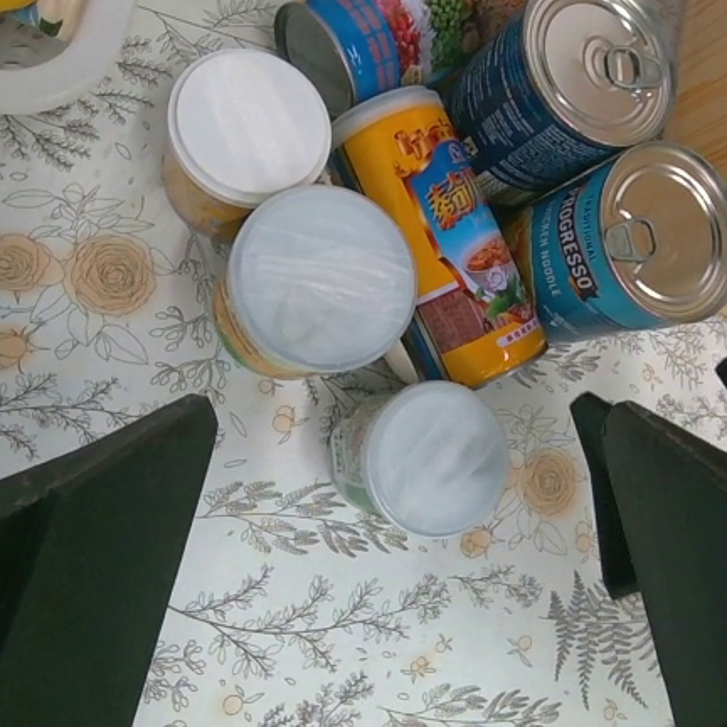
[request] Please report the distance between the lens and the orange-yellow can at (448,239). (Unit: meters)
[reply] 0.306 meters
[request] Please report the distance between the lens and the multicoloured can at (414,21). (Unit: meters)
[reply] 0.313 meters
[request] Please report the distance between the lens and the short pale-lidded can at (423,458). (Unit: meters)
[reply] 0.280 meters
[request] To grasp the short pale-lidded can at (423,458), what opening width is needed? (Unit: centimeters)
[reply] 8.5 centimeters
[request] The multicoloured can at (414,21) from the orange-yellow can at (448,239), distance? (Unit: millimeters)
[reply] 108 millimeters
